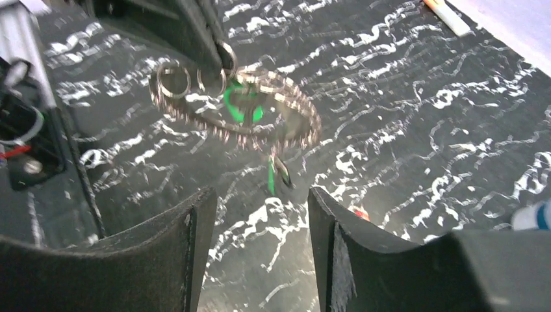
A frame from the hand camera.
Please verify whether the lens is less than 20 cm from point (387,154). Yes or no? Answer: no
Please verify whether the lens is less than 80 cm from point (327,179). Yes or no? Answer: yes
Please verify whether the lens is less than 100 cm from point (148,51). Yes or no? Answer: yes
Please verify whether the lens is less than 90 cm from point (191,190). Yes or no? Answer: yes
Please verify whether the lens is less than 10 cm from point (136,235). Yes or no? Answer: yes
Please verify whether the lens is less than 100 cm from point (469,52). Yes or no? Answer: yes
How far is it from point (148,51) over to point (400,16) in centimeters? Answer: approx. 46.3 cm
